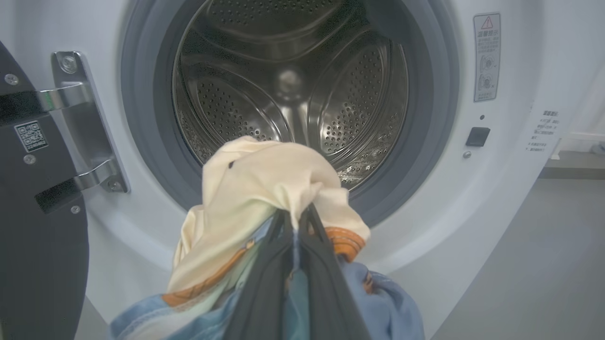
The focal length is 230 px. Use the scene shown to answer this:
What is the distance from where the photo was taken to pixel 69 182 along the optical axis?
0.20m

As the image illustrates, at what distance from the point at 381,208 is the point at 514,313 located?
58.4 cm

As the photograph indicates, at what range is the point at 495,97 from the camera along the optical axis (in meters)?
0.23

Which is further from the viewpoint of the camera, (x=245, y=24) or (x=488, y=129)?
(x=245, y=24)

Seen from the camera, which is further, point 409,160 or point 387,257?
point 387,257

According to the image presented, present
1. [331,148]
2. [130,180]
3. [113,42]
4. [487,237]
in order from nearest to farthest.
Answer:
[113,42], [130,180], [487,237], [331,148]

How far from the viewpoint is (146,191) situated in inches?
10.11

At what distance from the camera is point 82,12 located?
0.563 feet

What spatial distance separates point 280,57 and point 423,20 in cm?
37.2

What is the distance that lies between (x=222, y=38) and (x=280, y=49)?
123mm

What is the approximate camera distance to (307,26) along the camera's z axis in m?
0.47

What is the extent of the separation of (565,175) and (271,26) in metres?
1.70

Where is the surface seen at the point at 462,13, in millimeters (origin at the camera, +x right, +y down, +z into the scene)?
(139, -149, 196)

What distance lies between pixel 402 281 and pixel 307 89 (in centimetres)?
44.0

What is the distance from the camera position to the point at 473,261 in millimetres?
339

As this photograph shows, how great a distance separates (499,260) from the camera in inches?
27.90

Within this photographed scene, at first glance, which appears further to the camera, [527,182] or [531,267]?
[531,267]

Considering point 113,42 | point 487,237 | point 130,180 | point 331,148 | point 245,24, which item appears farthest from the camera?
point 331,148

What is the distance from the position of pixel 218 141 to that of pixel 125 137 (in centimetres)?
37.3

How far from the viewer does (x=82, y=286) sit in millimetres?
214

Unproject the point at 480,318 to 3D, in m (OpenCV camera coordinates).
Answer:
(0.433, 0.333, 0.550)

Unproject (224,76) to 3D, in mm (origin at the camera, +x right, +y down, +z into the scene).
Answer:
(-182, -245, 528)

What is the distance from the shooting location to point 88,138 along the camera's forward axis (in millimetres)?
212
